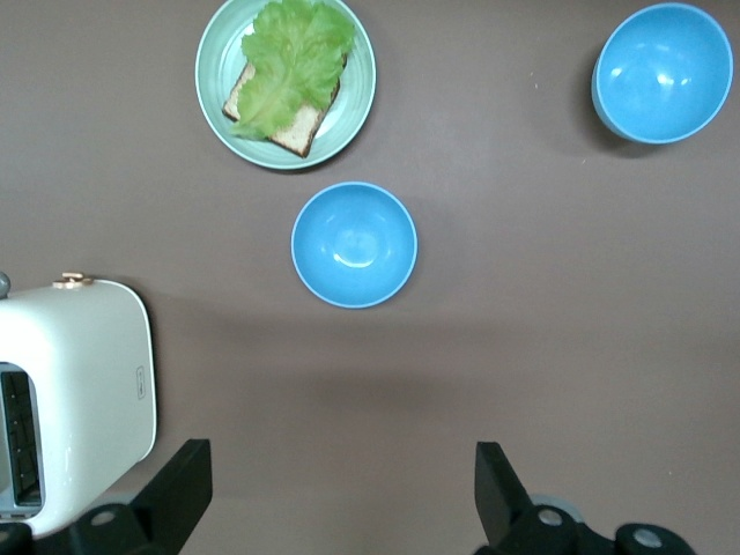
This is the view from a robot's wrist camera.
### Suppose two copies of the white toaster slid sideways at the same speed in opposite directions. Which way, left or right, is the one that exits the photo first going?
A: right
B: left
B

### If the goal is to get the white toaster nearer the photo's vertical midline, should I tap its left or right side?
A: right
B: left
B

